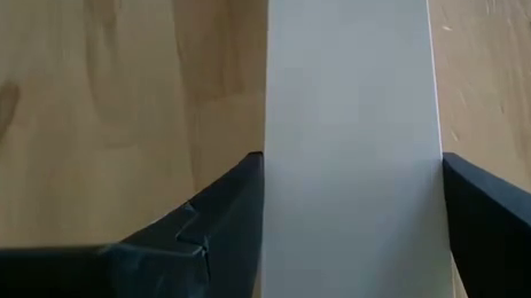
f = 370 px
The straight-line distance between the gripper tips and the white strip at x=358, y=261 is 1 in.
